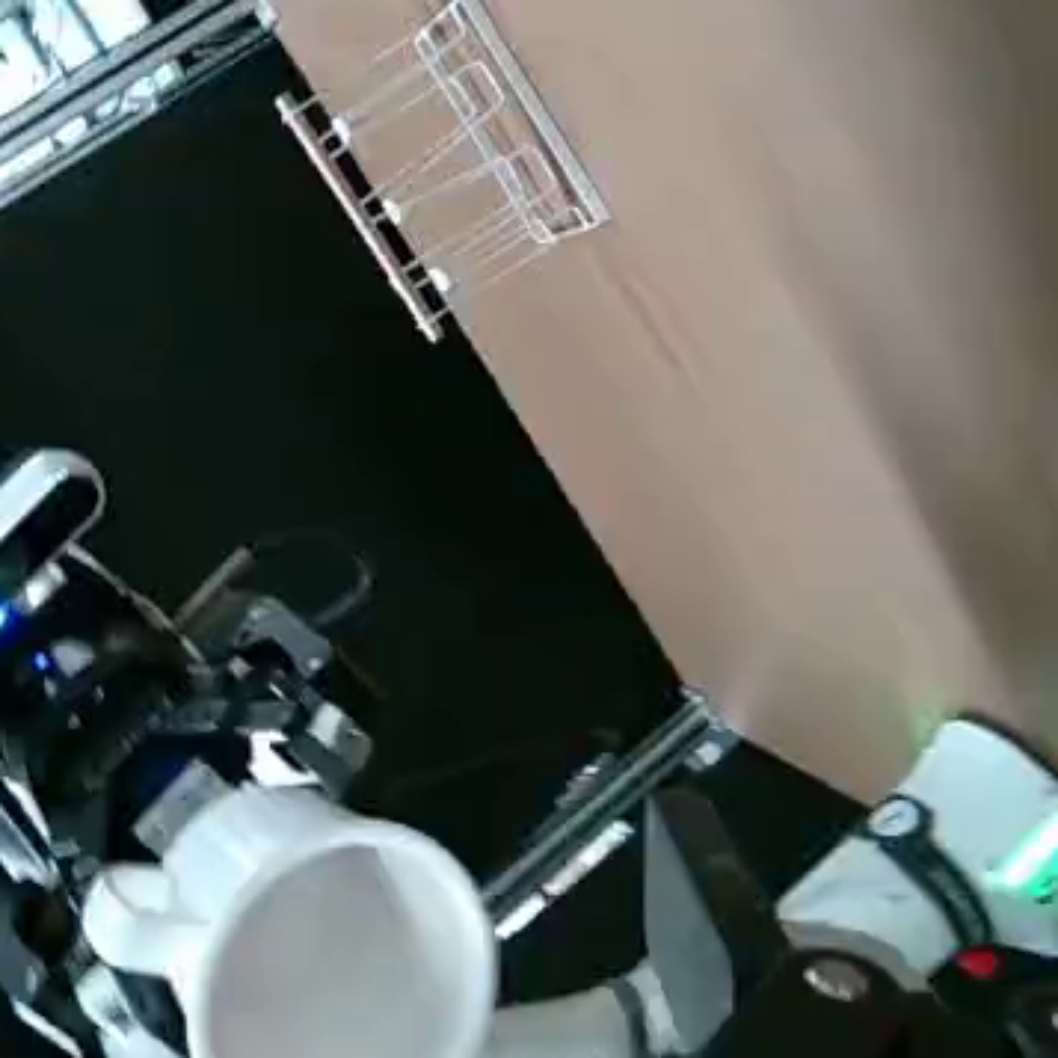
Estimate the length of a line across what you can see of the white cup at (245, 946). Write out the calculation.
Actual size ≈ 12.4 cm
Opposite edges: (93, 946), (493, 946)
Size in the image = 493 - 93 = 400 px
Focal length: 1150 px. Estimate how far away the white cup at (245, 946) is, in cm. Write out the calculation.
Distance from the camera = focal length * actual size / size in the image = 1150 * 12.4 / 400 = 35.6 cm
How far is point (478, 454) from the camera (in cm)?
154.6
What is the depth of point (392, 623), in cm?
153.2
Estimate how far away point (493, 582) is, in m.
1.560
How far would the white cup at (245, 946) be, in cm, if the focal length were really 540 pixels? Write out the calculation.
Distance from the camera = focal length * actual size / size in the image = 540 * 12.4 / 400 = 16.7 cm
